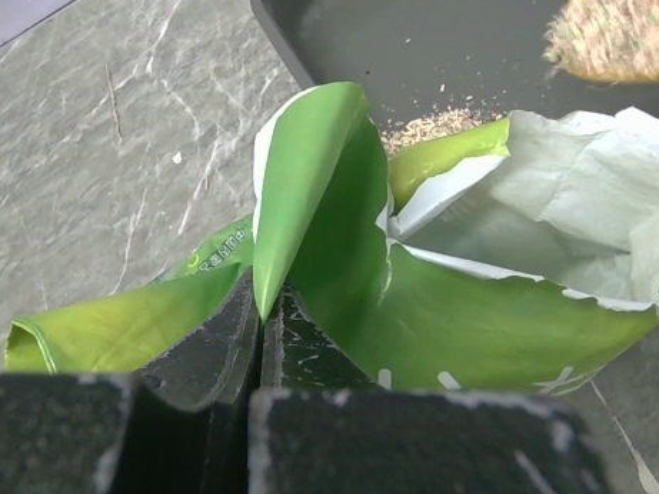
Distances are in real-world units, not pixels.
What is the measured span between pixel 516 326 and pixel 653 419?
17.4cm

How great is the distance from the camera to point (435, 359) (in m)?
0.163

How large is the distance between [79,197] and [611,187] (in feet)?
1.335

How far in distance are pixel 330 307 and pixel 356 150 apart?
0.043 meters

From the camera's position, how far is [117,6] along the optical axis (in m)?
0.544

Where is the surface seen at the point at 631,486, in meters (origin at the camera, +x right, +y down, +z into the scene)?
(0.139, 0.111, 0.273)

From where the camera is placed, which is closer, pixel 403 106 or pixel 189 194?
pixel 403 106

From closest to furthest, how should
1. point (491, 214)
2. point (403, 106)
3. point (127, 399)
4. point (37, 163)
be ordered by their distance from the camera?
point (127, 399), point (491, 214), point (403, 106), point (37, 163)

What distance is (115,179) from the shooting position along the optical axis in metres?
0.450

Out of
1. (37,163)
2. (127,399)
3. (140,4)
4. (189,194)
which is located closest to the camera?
(127,399)

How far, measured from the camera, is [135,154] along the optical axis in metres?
0.454

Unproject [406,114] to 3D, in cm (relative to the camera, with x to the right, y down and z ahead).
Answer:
(5.3, -9.1, 38.6)

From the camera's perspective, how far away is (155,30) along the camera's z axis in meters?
0.510

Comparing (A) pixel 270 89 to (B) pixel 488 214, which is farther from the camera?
(A) pixel 270 89

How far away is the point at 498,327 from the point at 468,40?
29.3 cm

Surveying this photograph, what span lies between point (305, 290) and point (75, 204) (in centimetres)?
37.4

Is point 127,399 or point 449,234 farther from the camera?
point 449,234

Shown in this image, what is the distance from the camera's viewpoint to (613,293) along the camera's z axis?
176mm

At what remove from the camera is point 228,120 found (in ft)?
1.432

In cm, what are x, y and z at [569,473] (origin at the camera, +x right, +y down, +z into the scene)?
(1.3, 1.3, 3.3)

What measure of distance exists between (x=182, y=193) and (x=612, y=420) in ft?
1.025

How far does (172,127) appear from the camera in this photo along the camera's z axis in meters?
0.453

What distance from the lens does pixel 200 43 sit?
483mm
